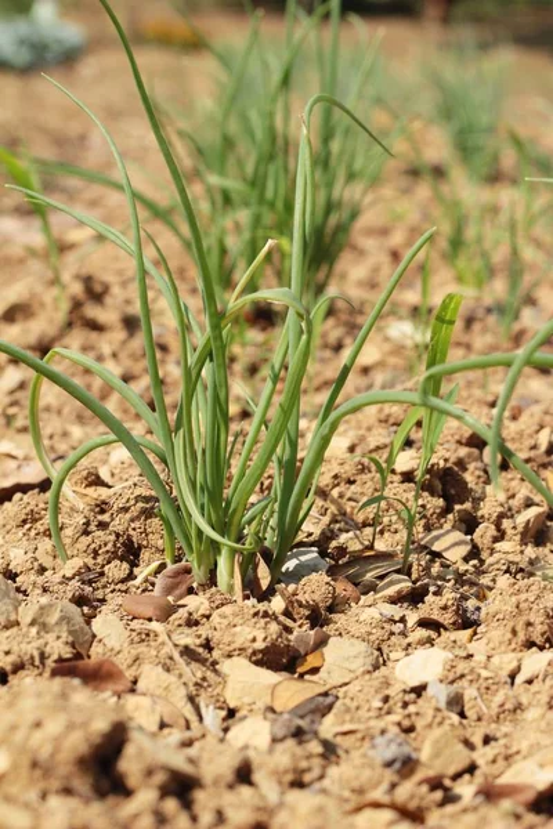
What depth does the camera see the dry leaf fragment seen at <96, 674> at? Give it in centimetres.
That's 73.6 centimetres.
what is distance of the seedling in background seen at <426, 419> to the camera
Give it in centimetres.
Depth: 79.4 centimetres.
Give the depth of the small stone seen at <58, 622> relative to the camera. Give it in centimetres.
Roughly 75.6 centimetres from the viewpoint.
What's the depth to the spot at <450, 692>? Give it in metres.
Depth: 0.745 metres.
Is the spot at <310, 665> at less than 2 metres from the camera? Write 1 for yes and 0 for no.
1
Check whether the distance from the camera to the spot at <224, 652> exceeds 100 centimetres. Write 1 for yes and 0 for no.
0
